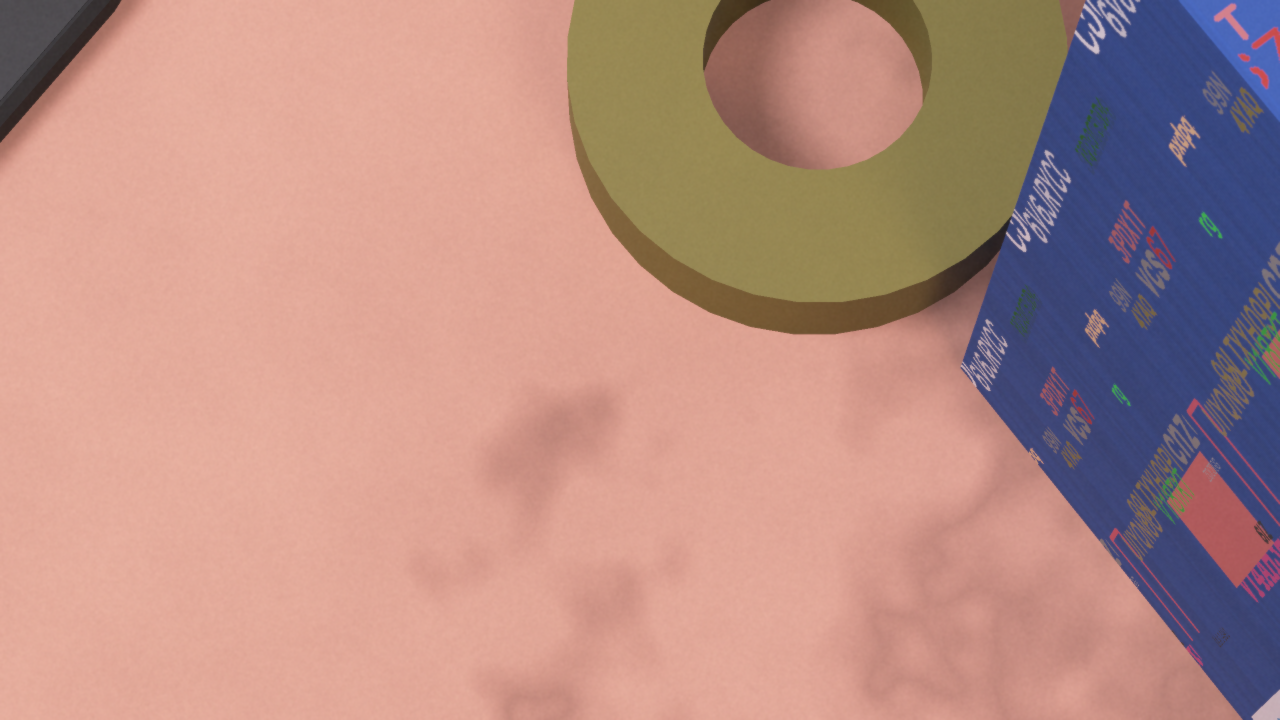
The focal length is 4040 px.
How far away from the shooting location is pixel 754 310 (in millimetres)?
564

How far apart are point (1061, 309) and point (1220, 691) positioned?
3.34 inches

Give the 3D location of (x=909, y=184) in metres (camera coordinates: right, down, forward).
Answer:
(0.037, -0.024, 0.559)

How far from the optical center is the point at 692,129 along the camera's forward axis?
1.840 feet

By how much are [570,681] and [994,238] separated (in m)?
0.09

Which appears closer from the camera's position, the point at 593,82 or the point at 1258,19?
the point at 1258,19

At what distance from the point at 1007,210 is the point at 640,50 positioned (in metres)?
0.06

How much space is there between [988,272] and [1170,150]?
15.8 centimetres

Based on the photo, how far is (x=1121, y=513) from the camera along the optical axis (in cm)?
54.3

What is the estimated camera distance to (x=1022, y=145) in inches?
22.06

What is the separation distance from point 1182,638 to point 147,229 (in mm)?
157

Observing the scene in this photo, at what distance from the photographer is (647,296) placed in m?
0.57

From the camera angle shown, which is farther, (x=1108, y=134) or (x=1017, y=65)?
(x=1017, y=65)

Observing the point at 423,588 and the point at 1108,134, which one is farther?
the point at 423,588

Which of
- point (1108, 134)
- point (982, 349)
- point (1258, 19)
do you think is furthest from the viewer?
point (982, 349)

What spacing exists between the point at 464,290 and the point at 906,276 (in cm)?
6.5

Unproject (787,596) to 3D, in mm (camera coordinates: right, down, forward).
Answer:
(21, 33, 565)

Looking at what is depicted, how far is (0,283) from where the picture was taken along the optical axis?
0.57 meters

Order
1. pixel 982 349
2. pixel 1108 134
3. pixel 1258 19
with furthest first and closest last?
pixel 982 349 > pixel 1108 134 > pixel 1258 19

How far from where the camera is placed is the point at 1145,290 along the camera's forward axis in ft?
1.51

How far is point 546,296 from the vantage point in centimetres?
57.5

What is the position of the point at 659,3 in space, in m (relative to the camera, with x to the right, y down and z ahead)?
(0.003, -0.050, 0.565)

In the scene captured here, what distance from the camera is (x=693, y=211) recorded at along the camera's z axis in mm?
558
